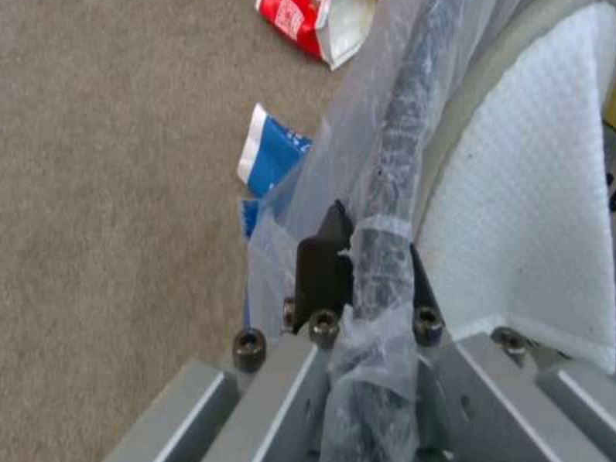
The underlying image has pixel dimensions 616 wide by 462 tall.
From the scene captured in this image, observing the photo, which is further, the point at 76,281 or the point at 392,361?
the point at 76,281

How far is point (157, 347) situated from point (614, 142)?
339mm

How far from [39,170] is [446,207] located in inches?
14.95

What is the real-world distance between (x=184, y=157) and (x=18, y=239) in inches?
6.10

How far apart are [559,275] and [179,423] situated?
0.544ft

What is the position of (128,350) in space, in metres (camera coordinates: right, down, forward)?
(-0.153, 0.077, 0.324)

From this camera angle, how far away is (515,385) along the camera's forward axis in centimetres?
7.4

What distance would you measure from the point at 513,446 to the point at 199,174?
361 mm

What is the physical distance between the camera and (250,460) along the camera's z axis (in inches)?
2.52

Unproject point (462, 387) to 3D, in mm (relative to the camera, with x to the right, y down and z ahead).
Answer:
(35, 26, 84)

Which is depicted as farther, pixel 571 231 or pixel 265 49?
pixel 265 49

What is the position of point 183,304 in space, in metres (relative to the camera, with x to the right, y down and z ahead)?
(-0.112, 0.050, 0.344)

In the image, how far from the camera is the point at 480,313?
0.601ft

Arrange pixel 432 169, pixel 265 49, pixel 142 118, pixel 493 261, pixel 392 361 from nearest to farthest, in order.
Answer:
pixel 392 361
pixel 432 169
pixel 493 261
pixel 142 118
pixel 265 49

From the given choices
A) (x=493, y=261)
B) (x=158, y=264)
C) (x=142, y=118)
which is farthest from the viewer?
(x=142, y=118)

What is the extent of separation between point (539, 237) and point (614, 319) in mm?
43

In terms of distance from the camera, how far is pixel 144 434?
0.230ft

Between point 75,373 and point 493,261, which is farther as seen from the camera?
point 75,373

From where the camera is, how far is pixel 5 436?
0.957ft

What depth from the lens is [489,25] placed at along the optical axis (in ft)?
0.403

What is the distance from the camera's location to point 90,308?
33.0 centimetres

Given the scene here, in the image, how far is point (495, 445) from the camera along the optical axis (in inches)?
2.89

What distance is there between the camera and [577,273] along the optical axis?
0.160m
